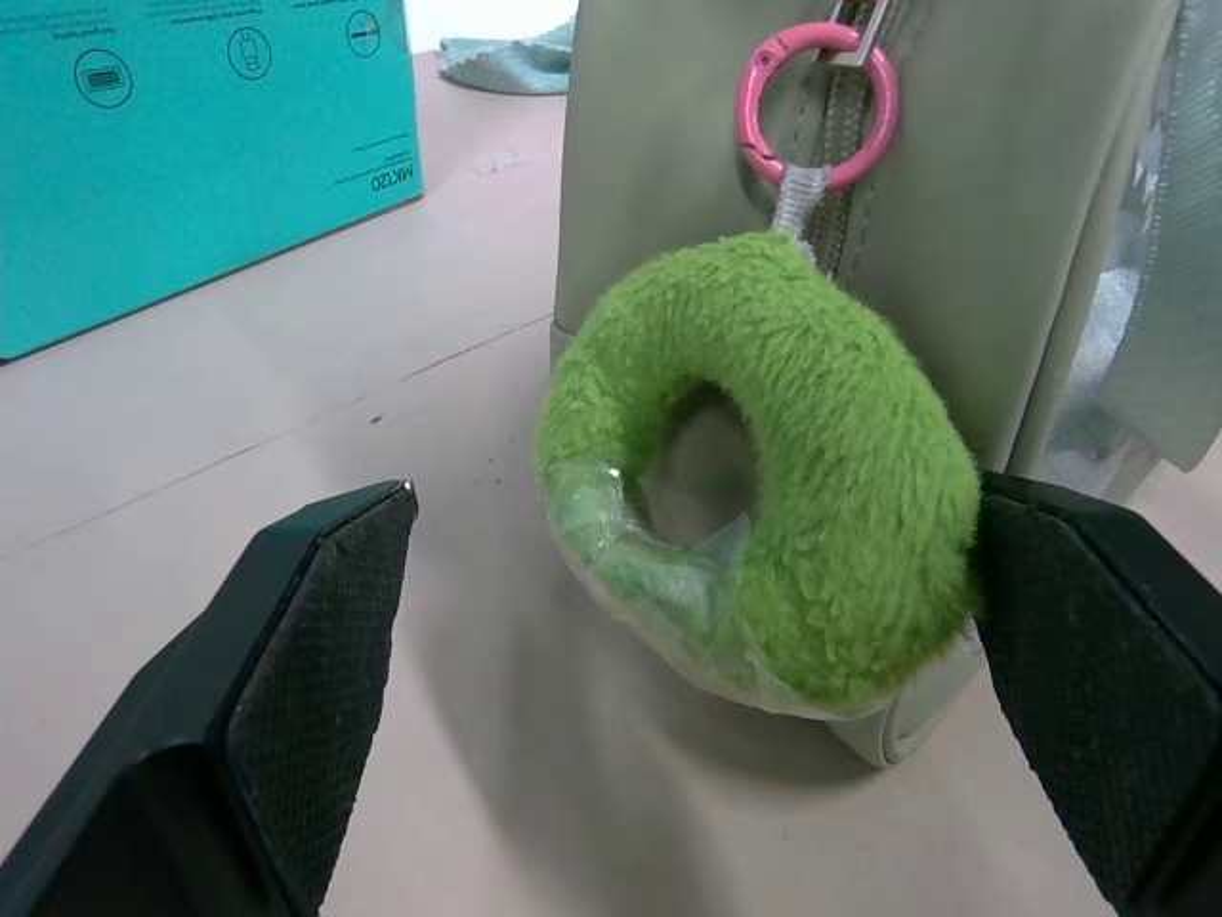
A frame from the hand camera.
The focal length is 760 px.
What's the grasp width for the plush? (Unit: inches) 2.6
